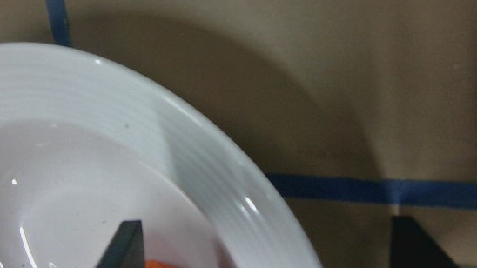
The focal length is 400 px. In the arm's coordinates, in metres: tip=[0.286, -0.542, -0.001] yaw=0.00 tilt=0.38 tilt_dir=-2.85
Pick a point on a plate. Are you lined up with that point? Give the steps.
Plate: pixel (72, 146)
Where the gripper would land: (264, 229)
Offset right in the picture ~ -0.084 m
Offset up in the picture ~ 0.028 m
Picture right, in the arm's axes = (cos(yaw), sin(yaw)) = (cos(0.00), sin(0.00)) = (1.000, 0.000)
Picture up, in the arm's axes = (-sin(yaw), cos(yaw)) = (0.000, 1.000)
Move = offset right * picture right + offset up * picture up = -0.084 * (1.000, 0.000) + 0.028 * (0.000, 1.000) = (-0.084, 0.028) m
Goal = tip + move = (0.286, -0.542) + (-0.084, 0.028) = (0.202, -0.514) m
Length of the move = sqrt((-0.084)**2 + 0.028**2) = 0.089 m
Lined up (within 0.02 m)? 0.089 >= 0.02, so no
